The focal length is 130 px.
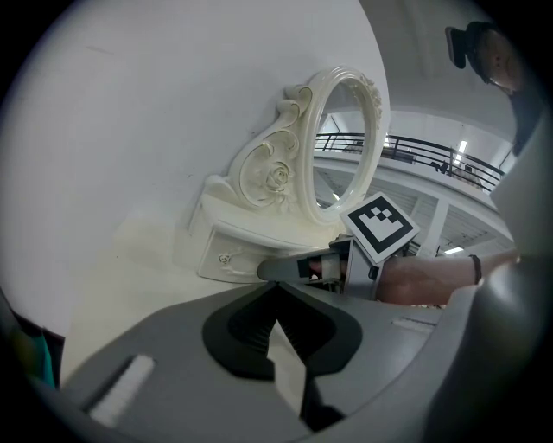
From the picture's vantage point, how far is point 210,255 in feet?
0.489

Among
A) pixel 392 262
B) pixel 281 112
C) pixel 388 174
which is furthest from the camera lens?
pixel 388 174

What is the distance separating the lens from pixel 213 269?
158mm

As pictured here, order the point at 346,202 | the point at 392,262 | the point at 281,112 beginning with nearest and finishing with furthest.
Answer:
the point at 392,262 < the point at 281,112 < the point at 346,202

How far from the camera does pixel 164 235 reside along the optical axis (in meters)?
0.199

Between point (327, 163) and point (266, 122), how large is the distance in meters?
3.687

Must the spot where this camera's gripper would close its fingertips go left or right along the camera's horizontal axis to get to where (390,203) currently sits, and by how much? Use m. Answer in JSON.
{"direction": "right", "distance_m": 0.116}

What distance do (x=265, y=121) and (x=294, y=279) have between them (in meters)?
0.318

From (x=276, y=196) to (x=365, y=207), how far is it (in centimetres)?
21.6

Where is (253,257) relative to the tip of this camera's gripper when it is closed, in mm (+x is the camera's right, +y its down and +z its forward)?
(-40, 0, 74)

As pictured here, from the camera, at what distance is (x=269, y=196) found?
298mm

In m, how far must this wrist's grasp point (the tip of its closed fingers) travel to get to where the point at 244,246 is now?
0.075

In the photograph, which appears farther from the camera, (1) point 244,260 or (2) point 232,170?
(2) point 232,170

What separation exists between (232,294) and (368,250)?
0.376 ft

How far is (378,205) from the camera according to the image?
11.8 centimetres

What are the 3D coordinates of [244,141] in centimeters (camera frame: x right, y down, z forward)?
(-6.8, -16.9, 24.8)

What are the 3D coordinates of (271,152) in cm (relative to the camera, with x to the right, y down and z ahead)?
(-0.9, -14.4, 25.7)

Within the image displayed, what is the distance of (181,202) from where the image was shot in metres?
0.221

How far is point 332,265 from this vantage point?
129mm

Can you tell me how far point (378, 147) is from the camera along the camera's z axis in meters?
0.578

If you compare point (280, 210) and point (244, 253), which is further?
point (280, 210)

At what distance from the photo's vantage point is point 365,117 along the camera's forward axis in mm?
476

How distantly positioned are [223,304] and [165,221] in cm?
23.5

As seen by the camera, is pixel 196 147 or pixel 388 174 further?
pixel 388 174

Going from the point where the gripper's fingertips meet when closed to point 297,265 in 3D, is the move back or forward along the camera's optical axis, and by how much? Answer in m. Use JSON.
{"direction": "forward", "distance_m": 0.034}

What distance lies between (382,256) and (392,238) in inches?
0.84

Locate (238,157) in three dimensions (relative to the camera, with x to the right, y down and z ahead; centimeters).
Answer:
(-7.2, -12.2, 23.4)
